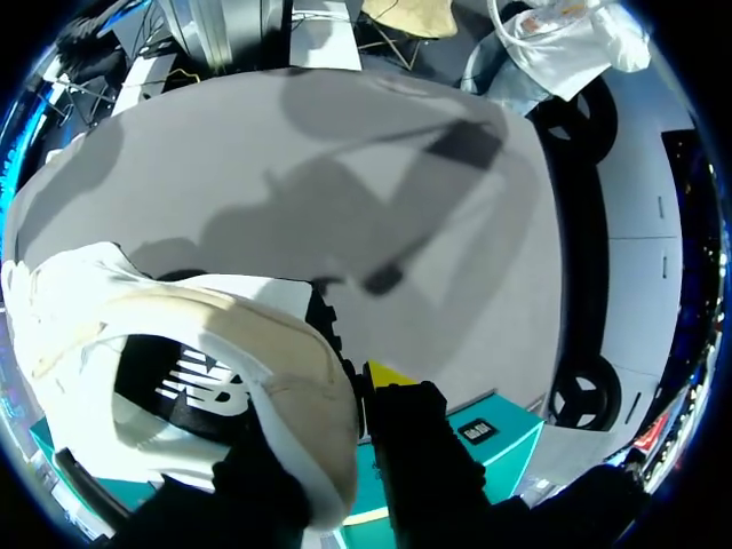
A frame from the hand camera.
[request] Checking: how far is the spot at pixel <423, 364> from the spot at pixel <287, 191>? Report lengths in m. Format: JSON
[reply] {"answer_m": 0.313}
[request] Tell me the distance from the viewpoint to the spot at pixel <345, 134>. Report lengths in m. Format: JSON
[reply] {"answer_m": 0.301}
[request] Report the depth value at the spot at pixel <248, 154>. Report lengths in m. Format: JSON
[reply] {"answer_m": 0.268}
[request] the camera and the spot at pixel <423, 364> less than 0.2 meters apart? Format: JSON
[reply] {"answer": false}
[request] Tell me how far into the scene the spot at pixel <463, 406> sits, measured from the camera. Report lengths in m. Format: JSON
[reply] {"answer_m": 0.373}
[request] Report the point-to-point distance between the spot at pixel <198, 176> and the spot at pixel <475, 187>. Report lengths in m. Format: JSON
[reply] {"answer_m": 0.428}
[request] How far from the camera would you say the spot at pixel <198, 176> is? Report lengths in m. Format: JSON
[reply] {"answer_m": 0.251}
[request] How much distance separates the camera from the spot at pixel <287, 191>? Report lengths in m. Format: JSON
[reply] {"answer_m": 0.285}
